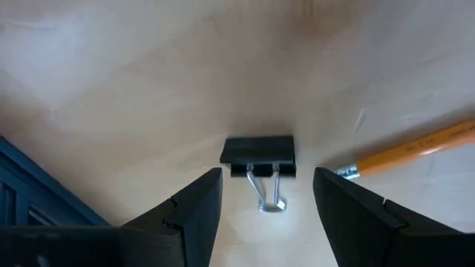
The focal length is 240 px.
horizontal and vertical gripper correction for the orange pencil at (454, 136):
2.8 inches right and 0.9 inches up
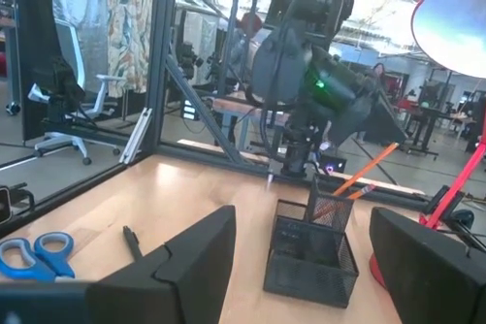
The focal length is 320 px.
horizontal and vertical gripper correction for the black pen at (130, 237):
7.9 inches left and 7.0 inches down
